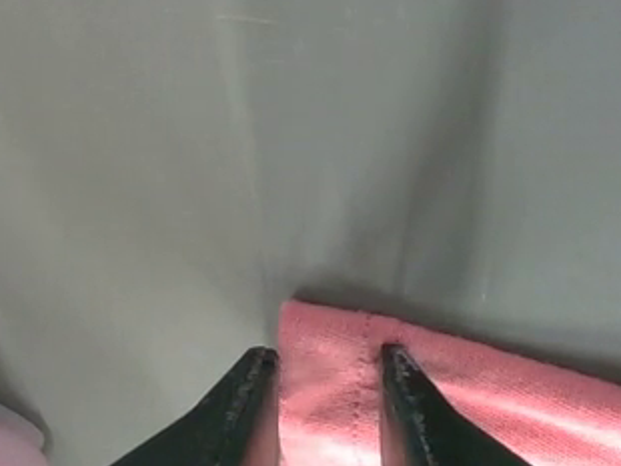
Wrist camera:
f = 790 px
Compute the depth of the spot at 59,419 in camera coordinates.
20.7 centimeters.
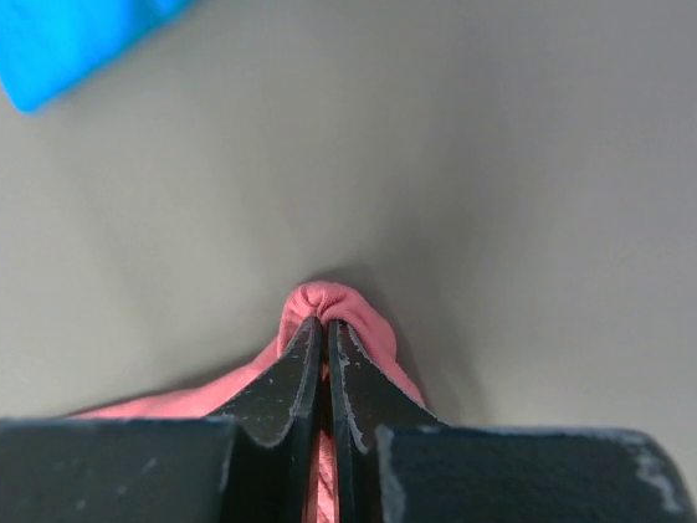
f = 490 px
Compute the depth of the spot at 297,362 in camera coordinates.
10.5 centimeters.
